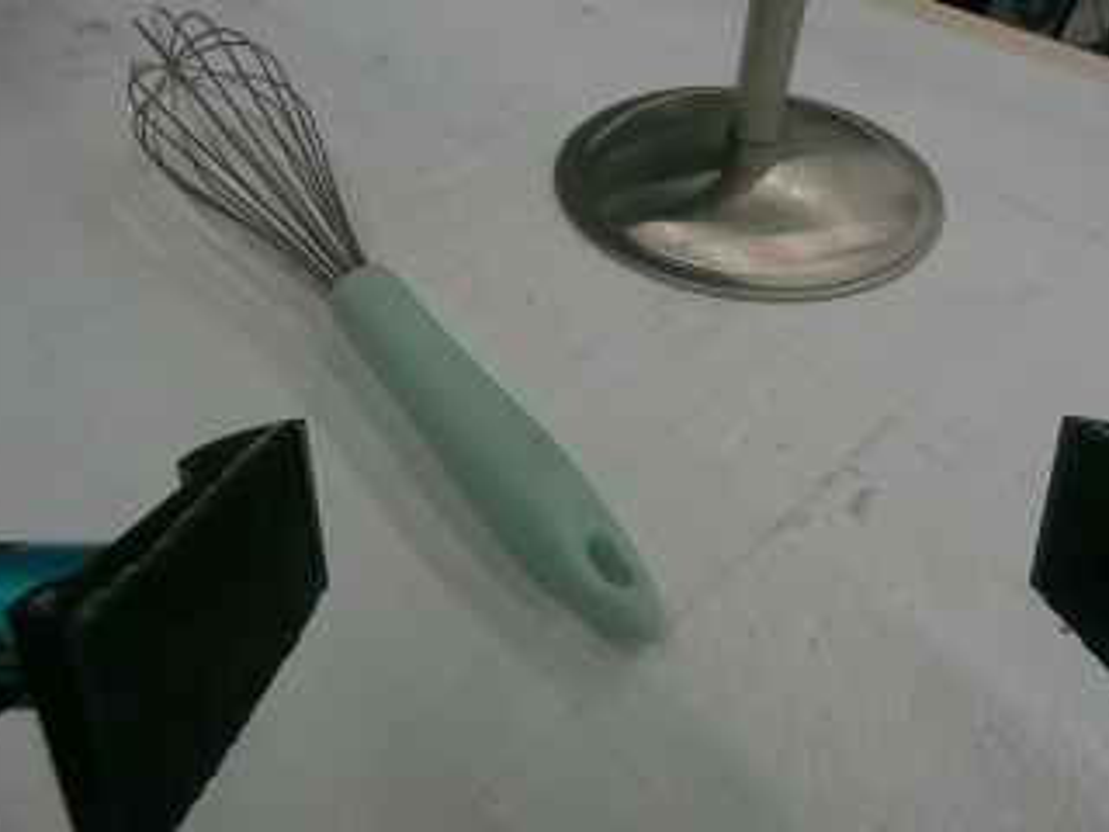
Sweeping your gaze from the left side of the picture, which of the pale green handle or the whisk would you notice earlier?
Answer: the whisk
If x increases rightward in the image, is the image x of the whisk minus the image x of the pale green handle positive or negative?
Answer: negative
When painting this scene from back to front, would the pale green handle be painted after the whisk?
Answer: yes
